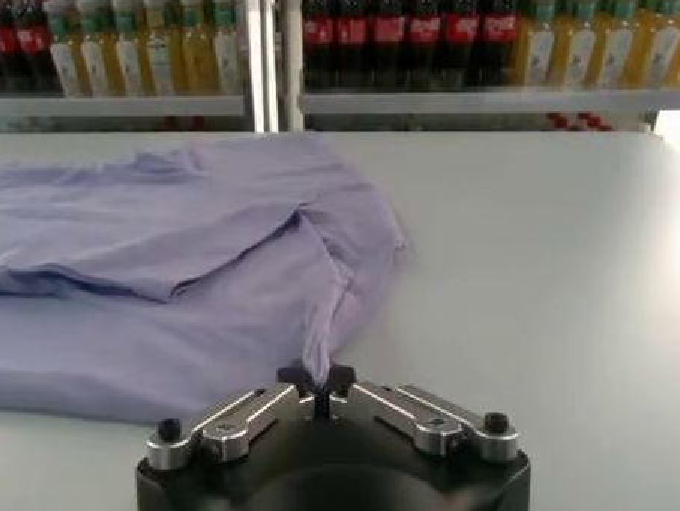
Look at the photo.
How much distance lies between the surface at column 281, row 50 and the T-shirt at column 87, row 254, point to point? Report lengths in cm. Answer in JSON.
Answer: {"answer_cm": 75.5}
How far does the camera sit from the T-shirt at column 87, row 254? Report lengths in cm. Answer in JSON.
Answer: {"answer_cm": 30.6}
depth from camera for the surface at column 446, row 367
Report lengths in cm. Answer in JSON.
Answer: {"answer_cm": 24.3}
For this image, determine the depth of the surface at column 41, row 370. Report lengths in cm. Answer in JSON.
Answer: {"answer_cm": 22.8}
